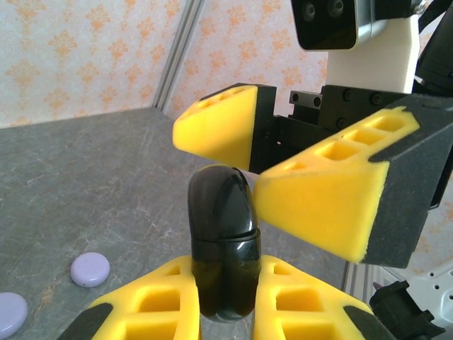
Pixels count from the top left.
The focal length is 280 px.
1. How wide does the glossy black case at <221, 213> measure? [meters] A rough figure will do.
Around 0.02 m
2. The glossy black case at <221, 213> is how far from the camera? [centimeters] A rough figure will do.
Around 7 cm
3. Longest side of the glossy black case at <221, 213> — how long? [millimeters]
Around 44 mm
